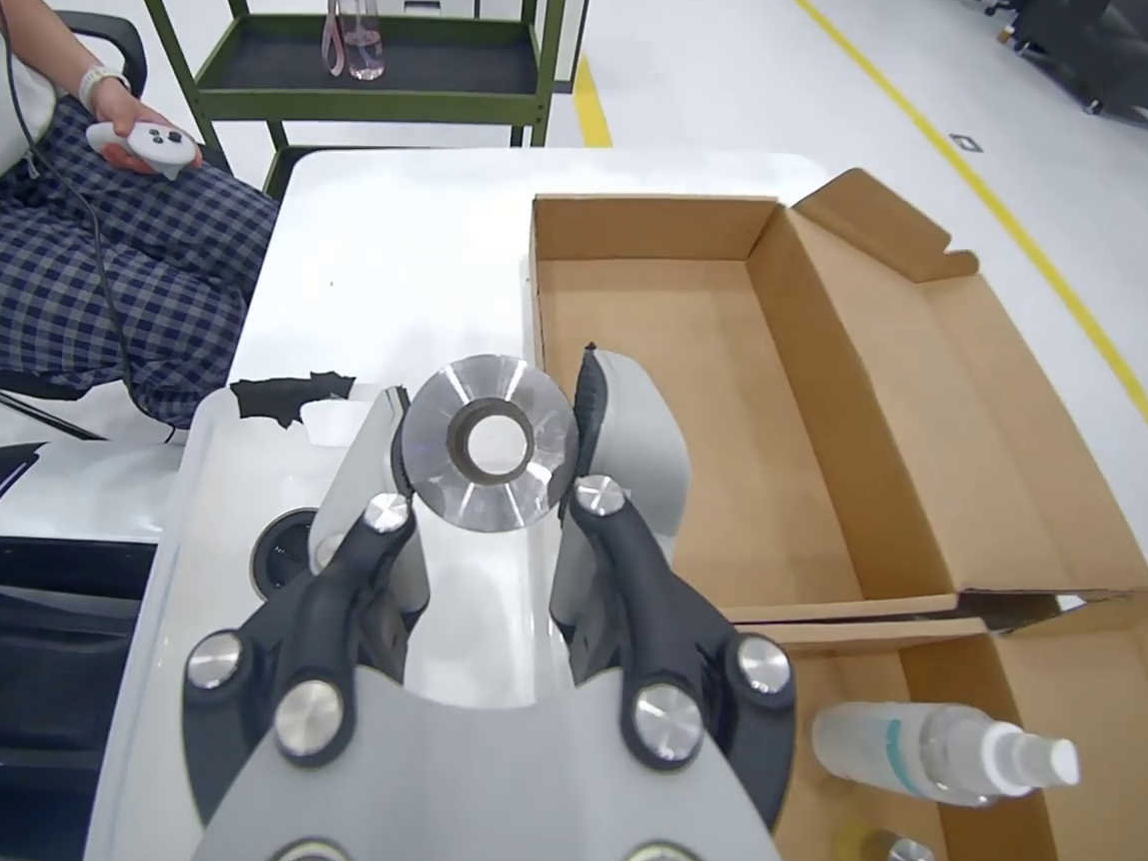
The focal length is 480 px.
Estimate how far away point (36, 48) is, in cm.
49.5
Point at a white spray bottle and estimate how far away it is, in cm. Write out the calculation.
Position in the image: (917, 747)
Opposite edges: (939, 803), (951, 703)
Size in the image = √((951 - 939)² + (803 - 703)²) = 101 px
Physical size ≈ 3.9 cm
Distance = focal length · physical size / size in the image = 480 · 3.9 / 101 = 18.5 cm
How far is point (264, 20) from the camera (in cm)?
101.4
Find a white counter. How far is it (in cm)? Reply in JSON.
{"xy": [386, 211], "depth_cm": 47.8}
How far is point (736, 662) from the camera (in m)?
0.07
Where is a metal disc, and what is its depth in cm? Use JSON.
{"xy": [531, 493], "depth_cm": 10.4}
